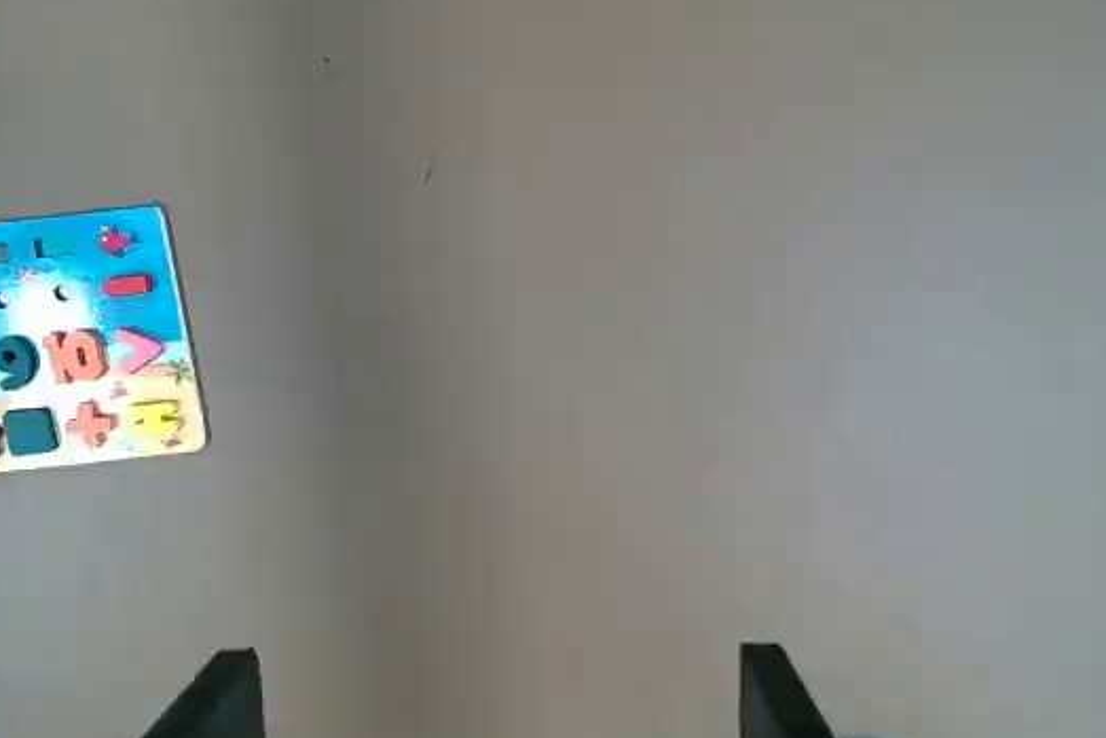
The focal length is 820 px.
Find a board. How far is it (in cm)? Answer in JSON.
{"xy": [30, 337], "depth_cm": 58.5}
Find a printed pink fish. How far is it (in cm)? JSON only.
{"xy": [115, 242], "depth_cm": 57.3}
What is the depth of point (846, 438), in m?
0.60
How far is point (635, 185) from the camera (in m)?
0.57
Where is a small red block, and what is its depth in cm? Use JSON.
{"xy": [123, 284], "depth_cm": 57.8}
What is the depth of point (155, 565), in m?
0.62
